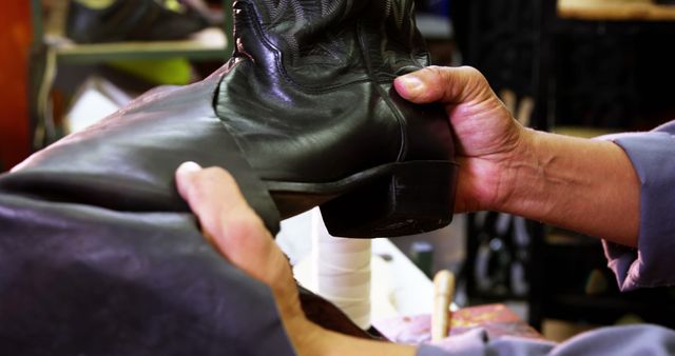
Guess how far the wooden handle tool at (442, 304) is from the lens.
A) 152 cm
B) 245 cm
A)
